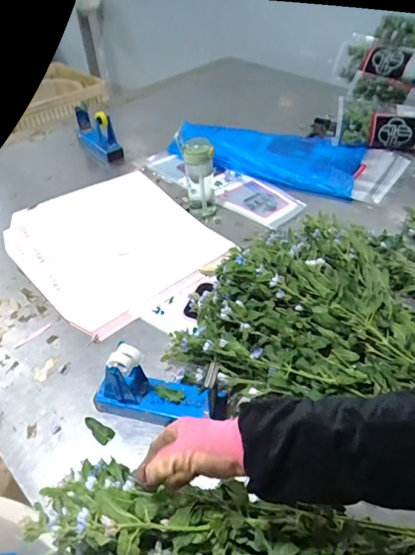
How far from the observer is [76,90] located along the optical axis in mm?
2274

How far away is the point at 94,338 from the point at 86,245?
0.269m

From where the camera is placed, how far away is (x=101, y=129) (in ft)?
3.802

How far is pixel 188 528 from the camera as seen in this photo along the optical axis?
1.419 ft

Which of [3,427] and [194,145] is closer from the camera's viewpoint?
[3,427]

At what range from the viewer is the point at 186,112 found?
136.0 centimetres

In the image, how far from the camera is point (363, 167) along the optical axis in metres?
0.902

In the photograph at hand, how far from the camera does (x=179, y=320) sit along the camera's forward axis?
0.763m

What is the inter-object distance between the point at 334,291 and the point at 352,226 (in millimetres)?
193

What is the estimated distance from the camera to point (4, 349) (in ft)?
2.367

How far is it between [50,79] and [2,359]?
2.202 m

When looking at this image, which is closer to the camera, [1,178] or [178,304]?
[178,304]

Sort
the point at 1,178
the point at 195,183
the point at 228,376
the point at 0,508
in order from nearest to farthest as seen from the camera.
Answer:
the point at 228,376
the point at 0,508
the point at 195,183
the point at 1,178

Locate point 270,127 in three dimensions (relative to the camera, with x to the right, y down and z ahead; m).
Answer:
(0.188, -0.446, 1.210)

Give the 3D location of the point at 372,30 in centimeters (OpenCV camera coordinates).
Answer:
(29.2, -43.8, 72.1)

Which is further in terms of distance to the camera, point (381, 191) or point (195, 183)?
point (195, 183)

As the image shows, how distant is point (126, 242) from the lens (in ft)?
3.023

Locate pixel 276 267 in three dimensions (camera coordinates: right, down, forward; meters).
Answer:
(0.122, -0.018, 0.719)

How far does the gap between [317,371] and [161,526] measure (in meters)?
0.296

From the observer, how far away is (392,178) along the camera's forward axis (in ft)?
2.788

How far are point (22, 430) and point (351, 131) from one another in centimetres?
88.6

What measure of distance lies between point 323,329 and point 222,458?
0.334 meters

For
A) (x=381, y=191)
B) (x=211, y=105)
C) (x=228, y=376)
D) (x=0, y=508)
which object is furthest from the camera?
(x=211, y=105)
